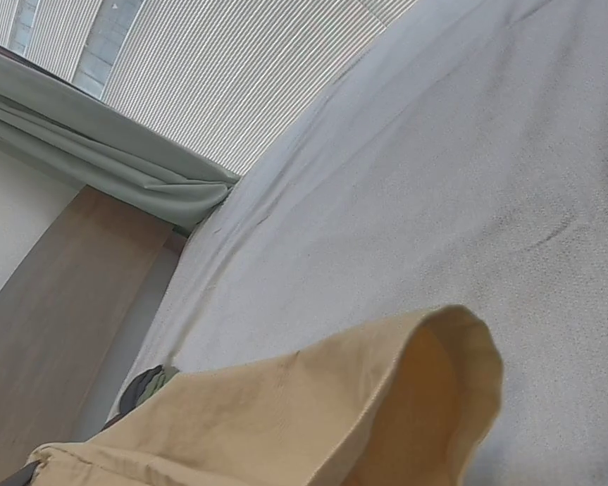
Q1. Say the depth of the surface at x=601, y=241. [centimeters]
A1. Approx. 14.1 centimeters

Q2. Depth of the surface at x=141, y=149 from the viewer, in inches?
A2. Approx. 49.2 inches

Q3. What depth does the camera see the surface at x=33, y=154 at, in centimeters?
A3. Approx. 118.2 centimeters

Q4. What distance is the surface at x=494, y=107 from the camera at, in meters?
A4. Approx. 0.284 meters

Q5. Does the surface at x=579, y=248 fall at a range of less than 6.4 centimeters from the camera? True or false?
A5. False

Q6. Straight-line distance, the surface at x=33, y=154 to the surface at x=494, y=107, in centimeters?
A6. Approx. 145.7 centimeters

